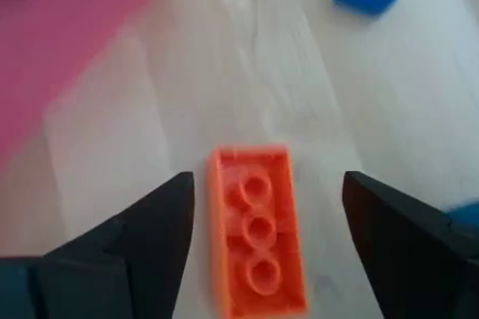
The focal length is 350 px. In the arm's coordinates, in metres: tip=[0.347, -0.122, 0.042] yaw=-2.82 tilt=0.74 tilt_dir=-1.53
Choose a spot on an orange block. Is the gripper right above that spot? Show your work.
Orange block: pixel (258, 234)
Where the gripper would land: (240, 199)
Gap right in the image ~ 0.007 m
Gap up in the image ~ -0.013 m
Image right, in the arm's axes = (cos(yaw), sin(yaw)) = (cos(-2.82), sin(-2.82)) = (-0.949, -0.316)
Image up, in the arm's axes = (-sin(yaw), cos(yaw)) = (0.316, -0.949)
Move = gap right * image right + gap up * image up = 0.007 * (-0.949, -0.316) + (-0.013) * (0.316, -0.949) = (-0.011, 0.010) m
Target = tip + move = (0.347, -0.122) + (-0.011, 0.010) = (0.336, -0.112) m
Length of the move = sqrt((-0.011)**2 + 0.010**2) = 0.015 m
Lined up (within 0.02 m)? 0.015 < 0.02, so yes
